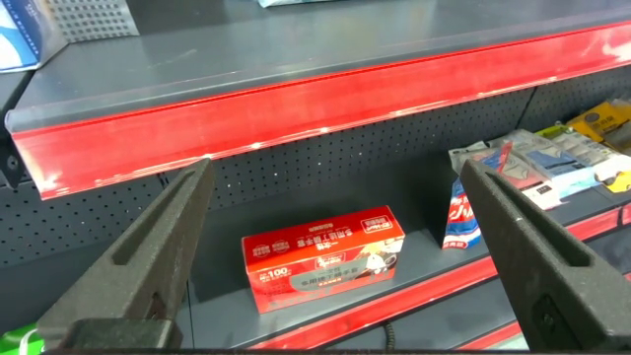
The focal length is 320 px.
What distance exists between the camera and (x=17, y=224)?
1.799 feet

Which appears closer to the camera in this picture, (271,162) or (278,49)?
(278,49)

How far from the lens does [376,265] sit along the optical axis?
0.514m

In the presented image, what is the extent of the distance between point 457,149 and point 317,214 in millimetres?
388

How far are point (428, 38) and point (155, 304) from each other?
10.26 inches

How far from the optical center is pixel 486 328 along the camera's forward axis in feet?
2.873

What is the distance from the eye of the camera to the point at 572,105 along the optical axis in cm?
86.9

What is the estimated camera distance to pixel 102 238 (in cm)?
61.5

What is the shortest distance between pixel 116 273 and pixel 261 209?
0.613 m

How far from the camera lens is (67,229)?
1.913 feet

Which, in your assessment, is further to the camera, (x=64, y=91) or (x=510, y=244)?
(x=64, y=91)

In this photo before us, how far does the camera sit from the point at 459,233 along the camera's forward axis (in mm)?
577

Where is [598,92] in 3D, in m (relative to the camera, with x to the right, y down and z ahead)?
(0.781, -0.250, 0.876)

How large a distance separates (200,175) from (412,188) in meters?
0.656

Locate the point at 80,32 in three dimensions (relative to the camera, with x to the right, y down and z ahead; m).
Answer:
(-0.197, -0.127, 0.269)

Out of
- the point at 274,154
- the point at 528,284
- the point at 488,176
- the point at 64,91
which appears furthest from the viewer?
the point at 274,154

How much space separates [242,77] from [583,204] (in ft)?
2.563

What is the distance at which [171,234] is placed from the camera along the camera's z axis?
0.299 ft

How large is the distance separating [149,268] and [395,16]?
1.025ft

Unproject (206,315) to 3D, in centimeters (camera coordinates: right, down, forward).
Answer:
(-17.6, 21.5, 52.4)

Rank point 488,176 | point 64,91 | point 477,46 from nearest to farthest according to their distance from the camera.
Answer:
point 488,176, point 64,91, point 477,46

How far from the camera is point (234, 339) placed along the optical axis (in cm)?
49.3

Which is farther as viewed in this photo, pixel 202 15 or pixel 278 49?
pixel 202 15
